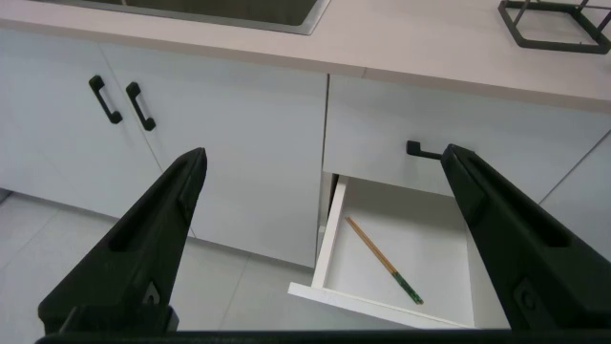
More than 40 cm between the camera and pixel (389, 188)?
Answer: yes
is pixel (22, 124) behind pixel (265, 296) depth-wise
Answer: no
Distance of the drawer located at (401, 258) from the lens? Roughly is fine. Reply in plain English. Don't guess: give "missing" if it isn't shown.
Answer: Depth: 68 cm.
